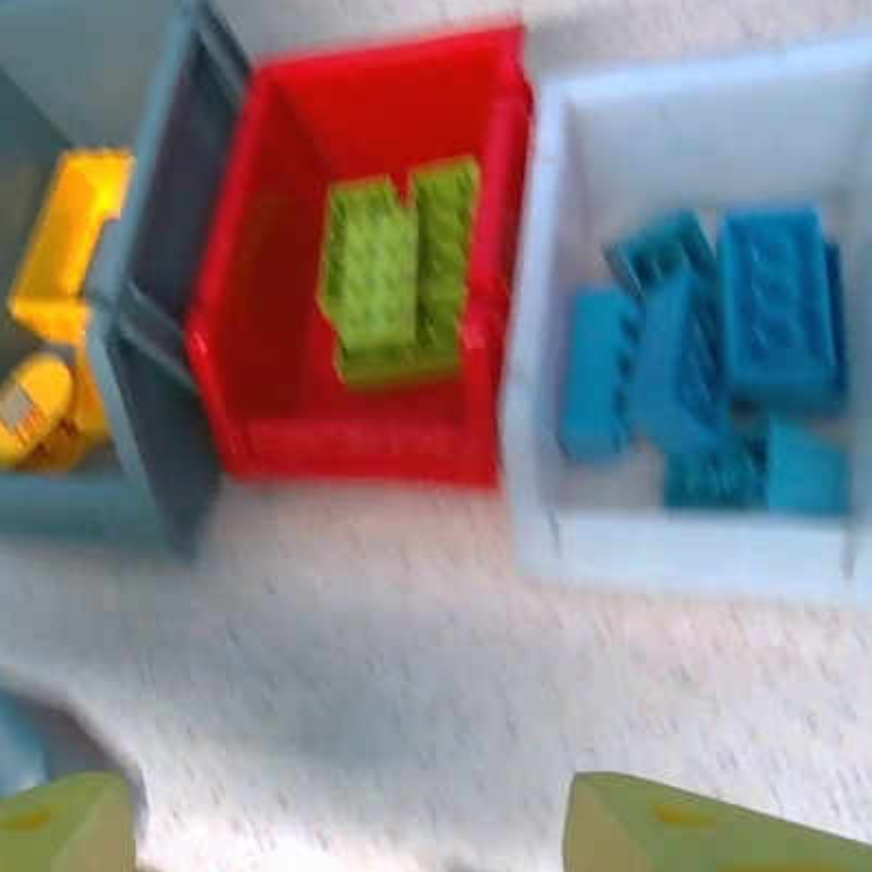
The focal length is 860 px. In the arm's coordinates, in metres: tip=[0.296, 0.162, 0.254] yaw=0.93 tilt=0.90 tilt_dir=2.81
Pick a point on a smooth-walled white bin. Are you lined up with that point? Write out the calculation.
Smooth-walled white bin: pixel (809, 121)
Going straight down, the gripper lands at: (592, 832)
Error right in the image ≈ 0.110 m
Error up in the image ≈ 0.233 m
Image right, in the arm's axes = (cos(yaw), sin(yaw)) = (cos(0.93), sin(0.93)) = (0.598, 0.802)
Image up, in the arm's axes = (-sin(yaw), cos(yaw)) = (-0.802, 0.598)
Move = error right × image right + error up × image up = 0.110 × (0.598, 0.802) + 0.233 × (-0.802, 0.598) = (-0.121, 0.228) m
Target = tip + move = (0.296, 0.162) + (-0.121, 0.228) = (0.175, 0.390) m
Distance to move = √((-0.121)² + 0.228²) = 0.258 m
Lined up (within 0.02 m)? 0.258 ≥ 0.02, so no
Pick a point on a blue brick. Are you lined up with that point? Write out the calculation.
Blue brick: pixel (597, 434)
Going straight down, the gripper lands at: (592, 832)
Error right in the image ≈ 0.022 m
Error up in the image ≈ 0.135 m
Image right, in the arm's axes = (cos(yaw), sin(yaw)) = (cos(0.93), sin(0.93)) = (0.598, 0.802)
Image up, in the arm's axes = (-sin(yaw), cos(yaw)) = (-0.802, 0.598)
Move = error right × image right + error up × image up = 0.022 × (0.598, 0.802) + 0.135 × (-0.802, 0.598) = (-0.095, 0.098) m
Target = tip + move = (0.296, 0.162) + (-0.095, 0.098) = (0.201, 0.260) m
Distance to move = √((-0.095)² + 0.098²) = 0.136 m
Lined up (within 0.02 m)? 0.136 ≥ 0.02, so no
